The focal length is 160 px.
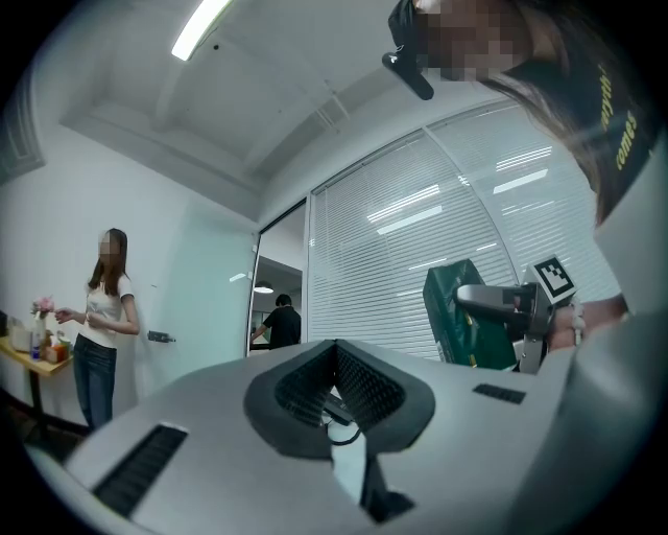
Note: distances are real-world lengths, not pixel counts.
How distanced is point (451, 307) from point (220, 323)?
1738 millimetres

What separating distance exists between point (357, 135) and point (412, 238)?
50.32 inches

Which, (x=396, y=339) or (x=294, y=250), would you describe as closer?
(x=396, y=339)

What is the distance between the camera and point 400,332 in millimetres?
640

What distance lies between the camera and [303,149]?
1.944 metres

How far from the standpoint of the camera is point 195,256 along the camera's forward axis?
4.071 ft

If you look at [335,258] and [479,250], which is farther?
[335,258]

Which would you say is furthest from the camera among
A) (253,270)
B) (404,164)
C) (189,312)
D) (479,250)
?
(253,270)

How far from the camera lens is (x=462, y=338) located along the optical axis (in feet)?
0.448

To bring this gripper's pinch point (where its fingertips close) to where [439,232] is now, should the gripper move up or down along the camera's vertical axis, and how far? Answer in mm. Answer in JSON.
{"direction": "up", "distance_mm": 216}

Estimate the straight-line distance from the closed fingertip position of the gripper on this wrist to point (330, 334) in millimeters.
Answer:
808

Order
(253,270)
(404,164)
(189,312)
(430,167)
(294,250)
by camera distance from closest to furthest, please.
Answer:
(430,167) → (404,164) → (189,312) → (253,270) → (294,250)

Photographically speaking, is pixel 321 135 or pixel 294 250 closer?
pixel 321 135

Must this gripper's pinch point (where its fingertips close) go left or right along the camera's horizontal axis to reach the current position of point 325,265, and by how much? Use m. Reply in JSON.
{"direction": "left", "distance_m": 0.060}

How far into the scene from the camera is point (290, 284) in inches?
158.91

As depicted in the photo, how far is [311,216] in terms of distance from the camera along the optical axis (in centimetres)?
130.5

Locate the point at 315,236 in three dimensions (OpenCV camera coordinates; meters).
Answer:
(-0.133, -0.230, 1.196)

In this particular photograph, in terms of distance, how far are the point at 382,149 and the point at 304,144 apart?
1.464m

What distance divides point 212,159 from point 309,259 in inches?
84.41

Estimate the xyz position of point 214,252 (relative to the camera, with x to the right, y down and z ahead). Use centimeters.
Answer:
(-122.4, -14.6, 140.2)

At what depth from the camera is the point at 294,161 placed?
1.958 m

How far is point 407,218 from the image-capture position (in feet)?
2.588

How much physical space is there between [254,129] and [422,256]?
2476 millimetres

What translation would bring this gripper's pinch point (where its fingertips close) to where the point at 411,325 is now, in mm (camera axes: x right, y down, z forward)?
(335, 204, 512)

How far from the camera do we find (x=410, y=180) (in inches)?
33.10

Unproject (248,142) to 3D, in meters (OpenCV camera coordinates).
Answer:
(-1.194, -1.763, 1.739)

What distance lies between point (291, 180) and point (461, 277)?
204.2cm
